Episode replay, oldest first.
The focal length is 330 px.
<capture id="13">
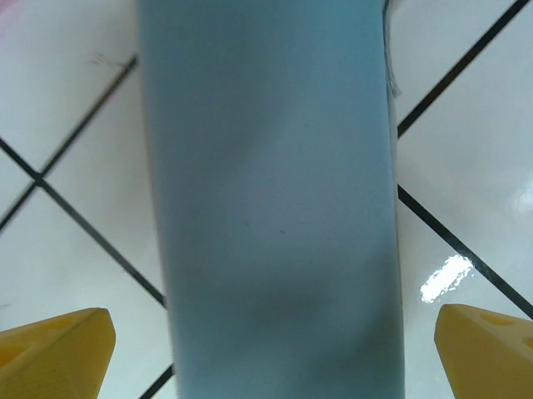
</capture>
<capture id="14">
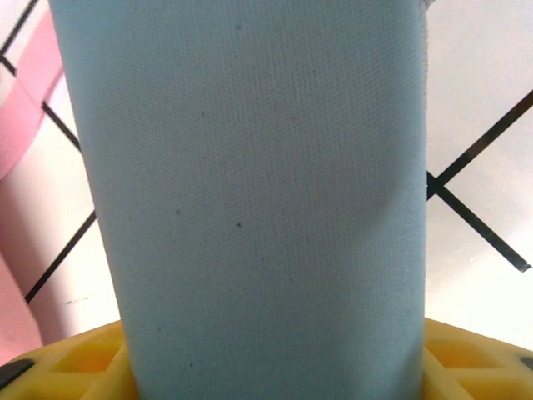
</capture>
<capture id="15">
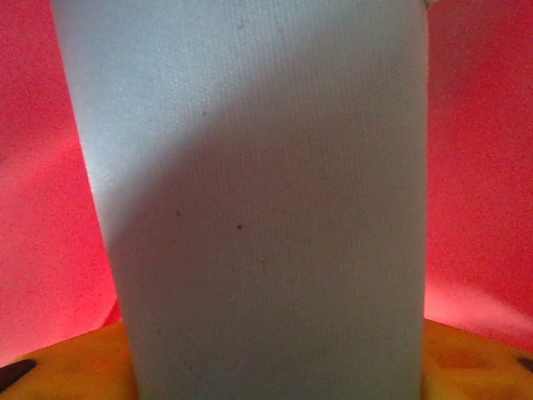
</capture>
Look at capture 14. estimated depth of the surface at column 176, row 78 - 54mm.
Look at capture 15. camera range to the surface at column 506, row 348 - 65mm.
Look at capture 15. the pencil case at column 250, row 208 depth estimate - 53mm.
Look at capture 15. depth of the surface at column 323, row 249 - 54mm.
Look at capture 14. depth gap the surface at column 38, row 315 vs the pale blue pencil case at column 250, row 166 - 122mm.
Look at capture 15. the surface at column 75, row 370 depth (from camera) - 62mm.
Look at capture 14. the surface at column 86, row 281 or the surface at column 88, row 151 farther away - The surface at column 86, row 281.
